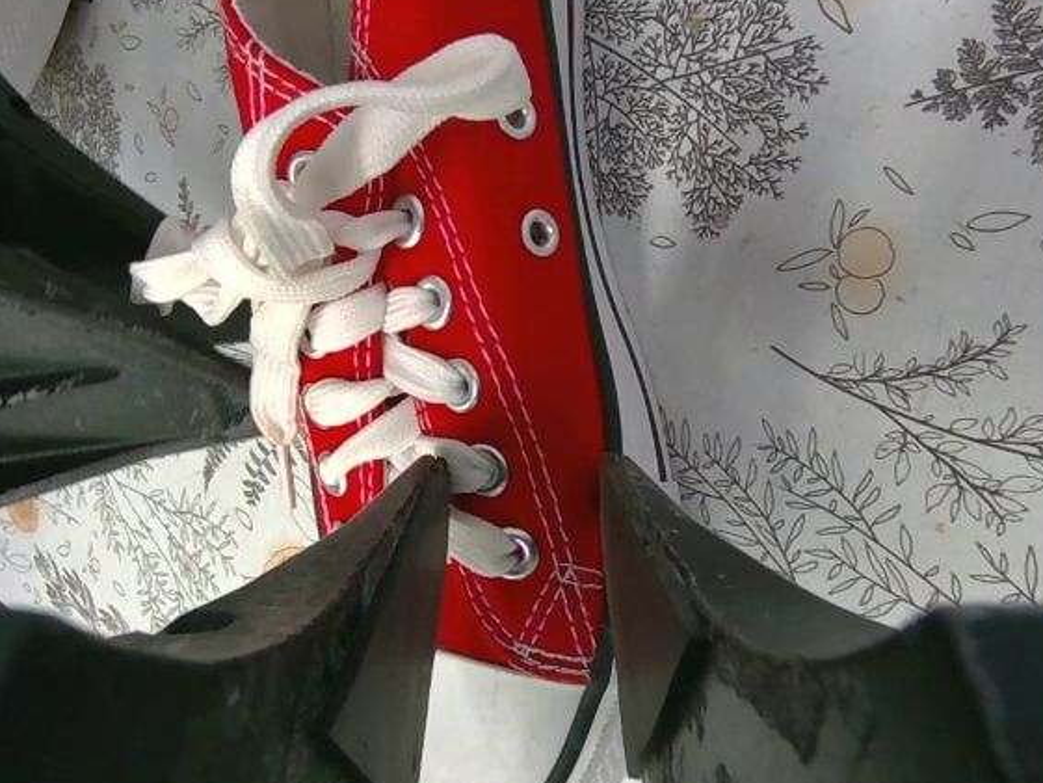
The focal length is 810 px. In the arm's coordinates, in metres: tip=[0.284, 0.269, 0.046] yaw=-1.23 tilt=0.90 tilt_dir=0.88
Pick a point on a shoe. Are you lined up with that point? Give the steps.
Shoe: at (439, 331)
Where the gripper would land if it went straight down: (521, 472)
Offset right in the picture ≈ -0.015 m
Offset up in the picture ≈ 0.026 m
Picture right, in the arm's axes = (cos(yaw), sin(yaw)) = (cos(-1.23), sin(-1.23)) = (0.334, -0.942)
Picture up, in the arm's axes = (-sin(yaw), cos(yaw)) = (0.942, 0.334)
Move = offset right × picture right + offset up × picture up = -0.015 × (0.334, -0.942) + 0.026 × (0.942, 0.334) = (0.019, 0.023) m
Target = tip + move = (0.284, 0.269) + (0.019, 0.023) = (0.303, 0.292) m
Length of the move = √(0.019² + 0.023²) = 0.030 m
Lined up (within 0.02 m)? 0.030 ≥ 0.02, so no
